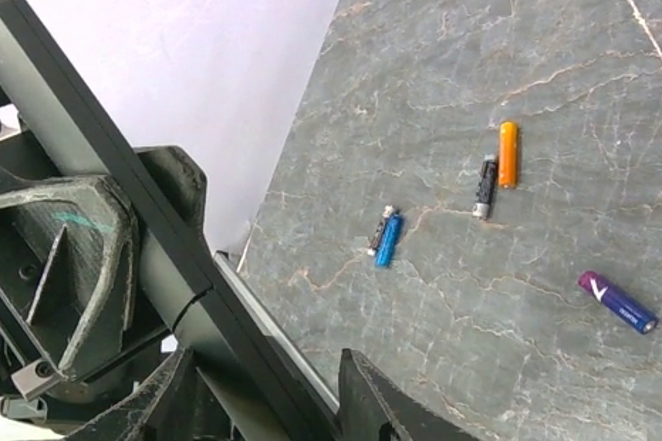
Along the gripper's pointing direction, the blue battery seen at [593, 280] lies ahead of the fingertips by 10.8 cm.
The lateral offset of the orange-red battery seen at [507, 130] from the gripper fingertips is 15.5 cm to the right.
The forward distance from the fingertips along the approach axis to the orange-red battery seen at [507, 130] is 22.7 cm.
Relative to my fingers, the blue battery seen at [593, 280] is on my right.
